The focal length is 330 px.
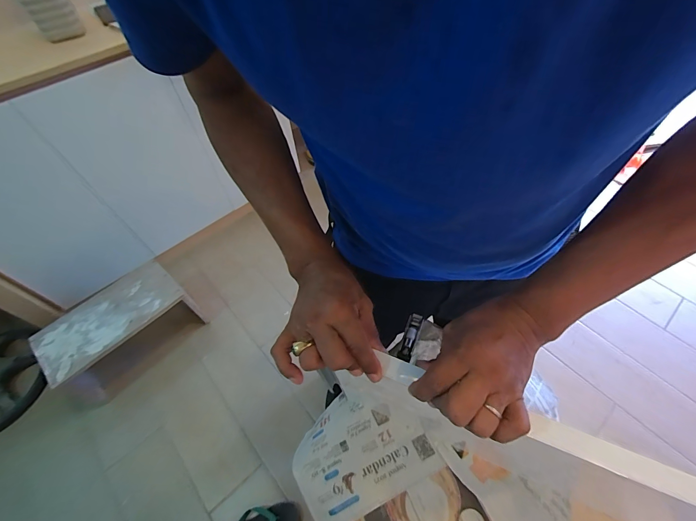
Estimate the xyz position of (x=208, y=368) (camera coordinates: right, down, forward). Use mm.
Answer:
(-530, 407, 1232)

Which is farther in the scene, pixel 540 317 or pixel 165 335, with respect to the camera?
pixel 165 335

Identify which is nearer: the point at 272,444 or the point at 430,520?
the point at 430,520

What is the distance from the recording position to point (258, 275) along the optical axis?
4.712 feet

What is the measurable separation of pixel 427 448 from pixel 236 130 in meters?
0.602

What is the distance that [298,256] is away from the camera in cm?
37.4

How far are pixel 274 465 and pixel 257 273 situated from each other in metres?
0.741

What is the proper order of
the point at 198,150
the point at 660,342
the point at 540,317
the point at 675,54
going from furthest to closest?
the point at 198,150 → the point at 660,342 → the point at 540,317 → the point at 675,54

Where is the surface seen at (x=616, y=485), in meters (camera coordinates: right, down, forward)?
(0.458, 0.384, 0.555)

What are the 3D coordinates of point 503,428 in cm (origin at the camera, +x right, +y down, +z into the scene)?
(13.2, 14.3, 27.6)

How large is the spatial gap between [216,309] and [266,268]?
0.875ft

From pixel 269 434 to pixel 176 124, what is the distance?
131.3cm

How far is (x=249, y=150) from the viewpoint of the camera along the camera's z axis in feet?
1.200

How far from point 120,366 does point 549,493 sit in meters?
1.372

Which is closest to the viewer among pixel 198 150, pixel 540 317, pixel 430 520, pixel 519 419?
pixel 519 419

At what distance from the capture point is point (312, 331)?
1.040ft

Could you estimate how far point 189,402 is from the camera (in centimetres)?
115.5

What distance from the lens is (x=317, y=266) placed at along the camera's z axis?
0.358m

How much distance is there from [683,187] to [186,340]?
4.660 ft

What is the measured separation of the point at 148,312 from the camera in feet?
3.733

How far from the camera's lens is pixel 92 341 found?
1.068m

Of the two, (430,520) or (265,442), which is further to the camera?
(265,442)

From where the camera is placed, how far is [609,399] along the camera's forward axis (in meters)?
1.143
